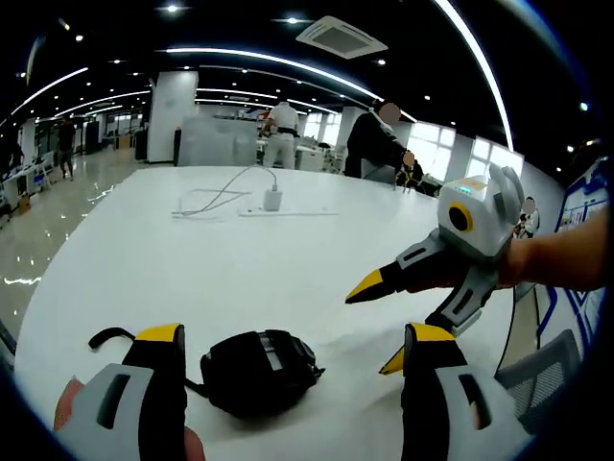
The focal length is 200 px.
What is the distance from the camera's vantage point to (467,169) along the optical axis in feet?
12.31

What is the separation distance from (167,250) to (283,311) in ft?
0.76

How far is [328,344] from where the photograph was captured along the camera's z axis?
0.21 meters

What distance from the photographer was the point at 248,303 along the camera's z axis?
0.25 metres

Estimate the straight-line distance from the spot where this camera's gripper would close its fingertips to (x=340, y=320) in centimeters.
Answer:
15.6

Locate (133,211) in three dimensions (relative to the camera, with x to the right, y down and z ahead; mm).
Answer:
(-429, -57, 384)

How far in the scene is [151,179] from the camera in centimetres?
62.2

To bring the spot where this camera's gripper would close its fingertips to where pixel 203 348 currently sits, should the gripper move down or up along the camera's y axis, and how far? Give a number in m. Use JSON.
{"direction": "down", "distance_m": 0.065}

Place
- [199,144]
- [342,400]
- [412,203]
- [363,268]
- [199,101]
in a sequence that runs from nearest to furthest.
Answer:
[342,400], [363,268], [199,144], [412,203], [199,101]

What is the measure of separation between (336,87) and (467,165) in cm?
393.7

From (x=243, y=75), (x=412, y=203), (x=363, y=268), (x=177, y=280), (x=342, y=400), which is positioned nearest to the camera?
(x=342, y=400)

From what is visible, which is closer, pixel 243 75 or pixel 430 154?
pixel 243 75

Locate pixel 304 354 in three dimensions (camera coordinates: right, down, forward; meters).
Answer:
(0.002, 0.086, 0.126)

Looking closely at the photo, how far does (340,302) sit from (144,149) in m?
5.16

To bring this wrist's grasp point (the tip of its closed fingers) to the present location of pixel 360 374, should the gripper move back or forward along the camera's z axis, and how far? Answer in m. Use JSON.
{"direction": "forward", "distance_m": 0.065}

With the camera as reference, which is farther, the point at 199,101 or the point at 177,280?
the point at 199,101

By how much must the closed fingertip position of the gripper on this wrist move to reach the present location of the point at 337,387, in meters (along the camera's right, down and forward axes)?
(0.033, 0.100, 0.048)

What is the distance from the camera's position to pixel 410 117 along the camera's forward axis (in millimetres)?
4582

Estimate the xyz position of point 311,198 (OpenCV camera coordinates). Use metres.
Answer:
(0.032, -0.125, 0.700)

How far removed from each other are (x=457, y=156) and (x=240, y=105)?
643.3cm

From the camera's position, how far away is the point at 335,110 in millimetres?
5289

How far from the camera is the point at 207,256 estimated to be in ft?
1.03

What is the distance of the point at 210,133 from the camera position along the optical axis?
92.1 cm

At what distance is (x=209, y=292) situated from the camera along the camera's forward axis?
24.9 centimetres

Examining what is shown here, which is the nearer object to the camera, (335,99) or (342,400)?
(342,400)

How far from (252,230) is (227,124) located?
85.0 cm

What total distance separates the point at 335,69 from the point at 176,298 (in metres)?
4.60
